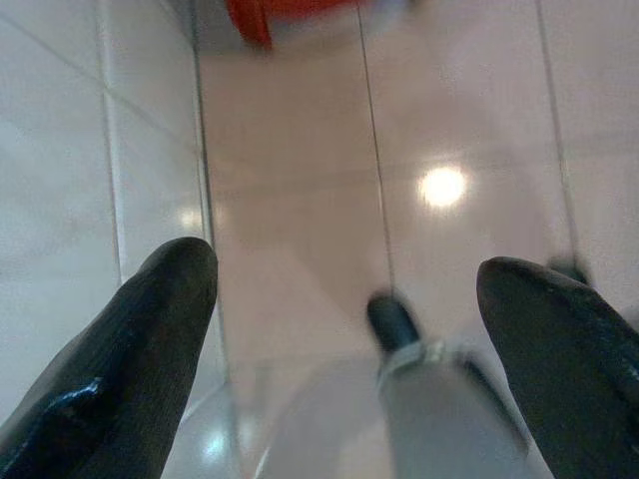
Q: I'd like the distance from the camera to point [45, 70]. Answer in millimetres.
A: About 343 millimetres
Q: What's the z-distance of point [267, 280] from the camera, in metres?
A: About 0.675 metres
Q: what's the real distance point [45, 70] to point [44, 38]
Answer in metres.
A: About 0.030 metres
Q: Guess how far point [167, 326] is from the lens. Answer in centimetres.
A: About 7.0 centimetres
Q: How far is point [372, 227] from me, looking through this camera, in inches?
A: About 25.8 inches
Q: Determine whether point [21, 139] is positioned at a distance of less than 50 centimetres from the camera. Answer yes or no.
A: Yes
